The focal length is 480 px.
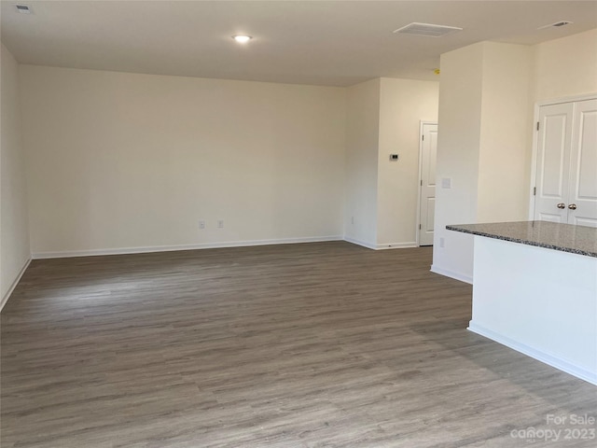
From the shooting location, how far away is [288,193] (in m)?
8.22

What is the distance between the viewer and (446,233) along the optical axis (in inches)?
234

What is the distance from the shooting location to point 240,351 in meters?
3.51

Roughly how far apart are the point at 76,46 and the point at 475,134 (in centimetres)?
461

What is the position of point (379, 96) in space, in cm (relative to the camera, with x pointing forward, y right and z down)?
(732, 124, -195)

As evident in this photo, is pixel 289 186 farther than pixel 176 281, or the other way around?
pixel 289 186

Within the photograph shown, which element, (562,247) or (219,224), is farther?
(219,224)

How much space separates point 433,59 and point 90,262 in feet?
17.3

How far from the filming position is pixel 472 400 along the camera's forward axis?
2754 mm

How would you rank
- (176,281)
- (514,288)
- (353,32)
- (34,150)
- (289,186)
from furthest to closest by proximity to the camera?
(289,186), (34,150), (176,281), (353,32), (514,288)

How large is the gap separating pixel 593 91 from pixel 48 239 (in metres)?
7.03

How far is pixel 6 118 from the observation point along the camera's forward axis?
528 centimetres

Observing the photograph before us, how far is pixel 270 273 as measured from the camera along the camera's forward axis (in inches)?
236

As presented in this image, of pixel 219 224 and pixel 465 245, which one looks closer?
pixel 465 245

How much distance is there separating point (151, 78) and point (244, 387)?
5.60 meters

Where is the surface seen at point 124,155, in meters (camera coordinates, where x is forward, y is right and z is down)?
(7.12, -2.60, -1.02)

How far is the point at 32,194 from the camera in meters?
6.71

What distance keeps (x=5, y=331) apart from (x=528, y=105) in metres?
5.74

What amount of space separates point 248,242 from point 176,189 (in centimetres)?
148

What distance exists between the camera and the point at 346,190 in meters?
8.51

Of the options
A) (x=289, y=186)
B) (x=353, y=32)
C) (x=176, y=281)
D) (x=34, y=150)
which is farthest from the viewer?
(x=289, y=186)

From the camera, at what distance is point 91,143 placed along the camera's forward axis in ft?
22.8

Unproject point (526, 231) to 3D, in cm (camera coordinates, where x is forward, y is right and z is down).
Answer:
(355, 170, 6)
